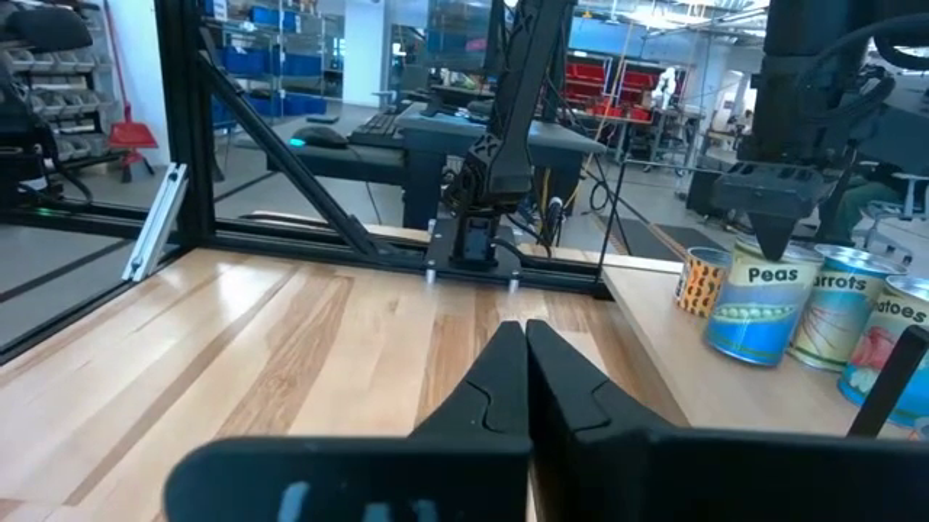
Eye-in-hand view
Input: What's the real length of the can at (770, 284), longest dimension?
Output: 9.1 cm
